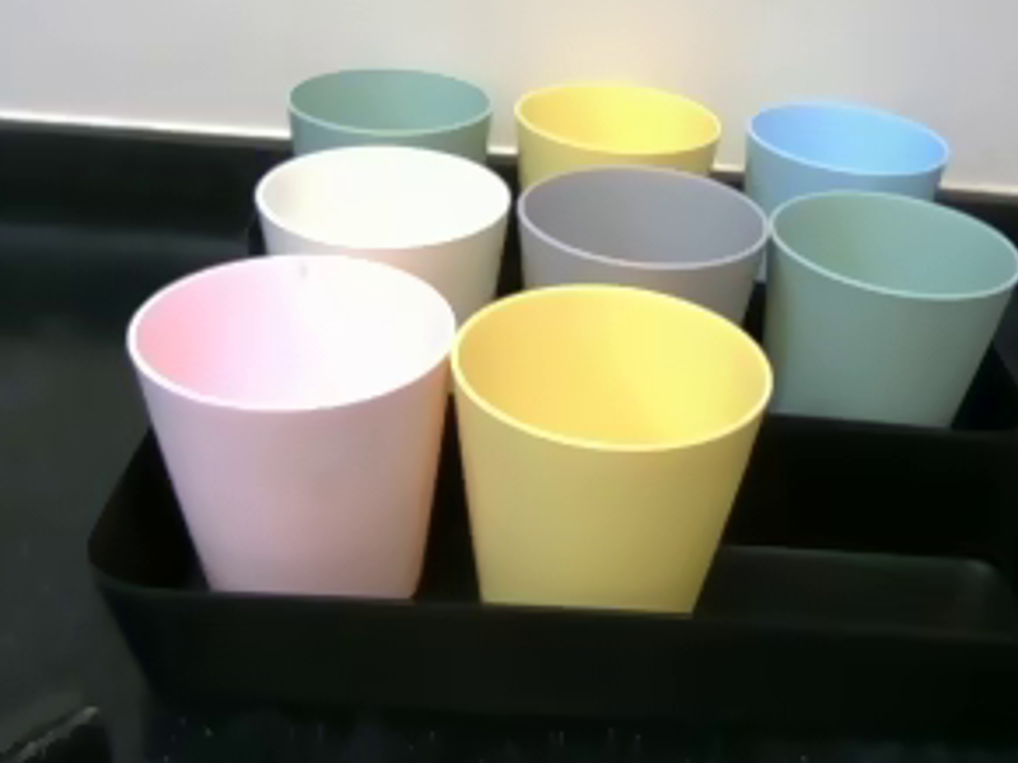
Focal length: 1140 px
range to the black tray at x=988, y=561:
34.8 cm.
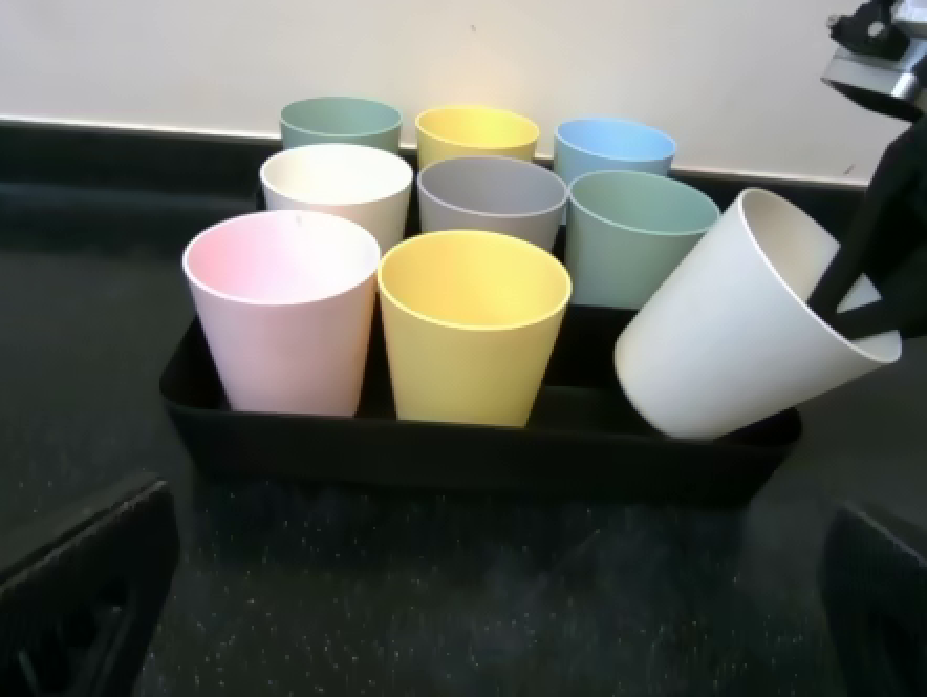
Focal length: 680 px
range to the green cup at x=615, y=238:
31.9 cm.
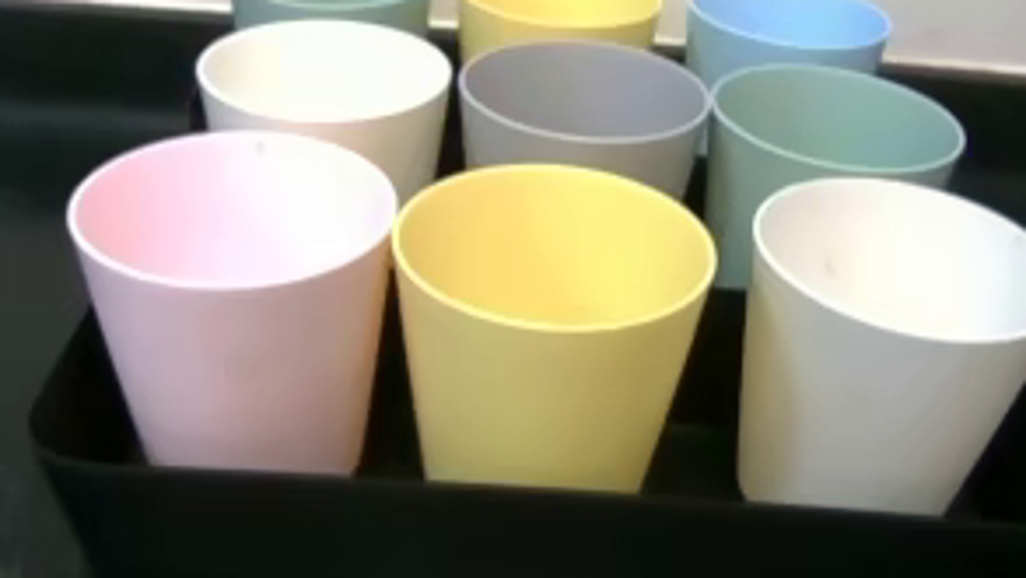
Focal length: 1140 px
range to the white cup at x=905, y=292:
30.5 cm.
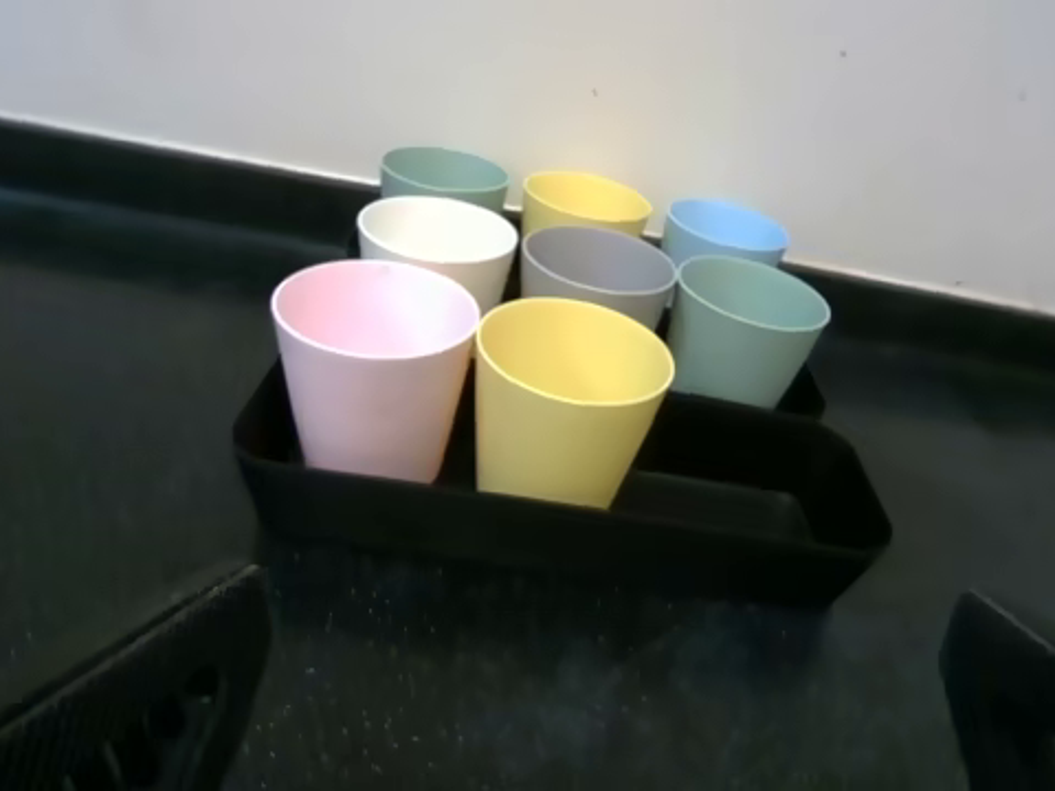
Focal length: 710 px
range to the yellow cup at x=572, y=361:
30.0 cm.
